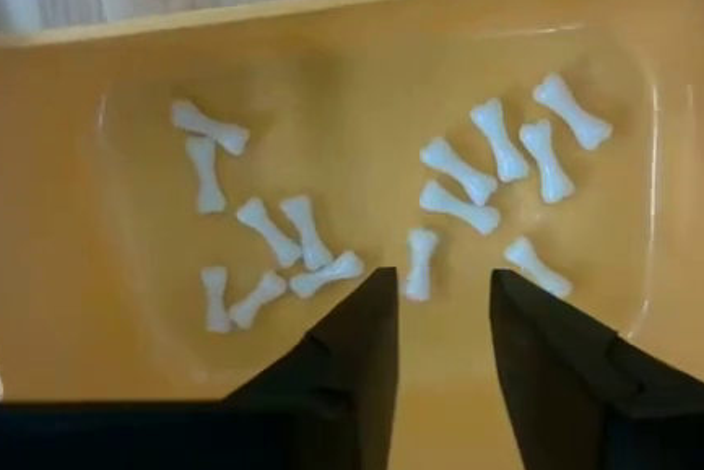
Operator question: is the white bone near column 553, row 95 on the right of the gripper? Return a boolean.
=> true
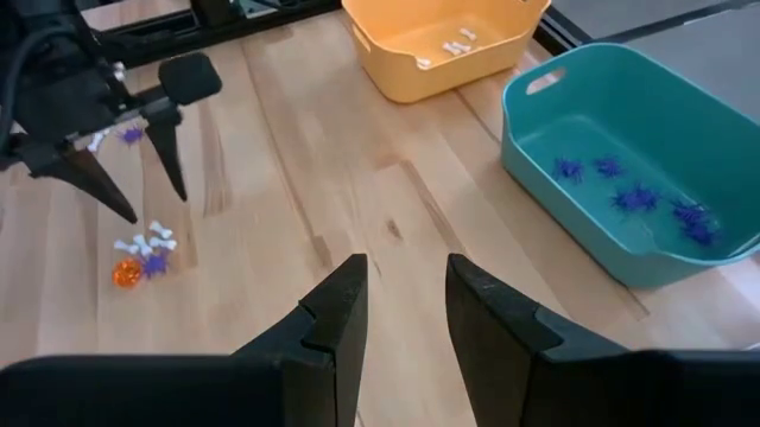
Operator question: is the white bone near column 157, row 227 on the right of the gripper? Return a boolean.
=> false
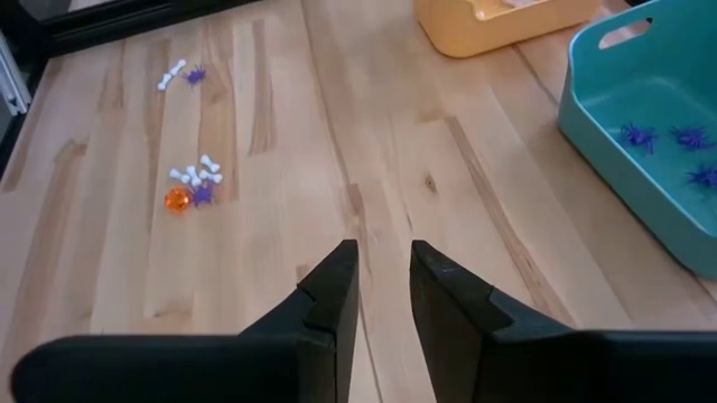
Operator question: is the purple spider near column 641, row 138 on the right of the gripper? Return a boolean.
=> true
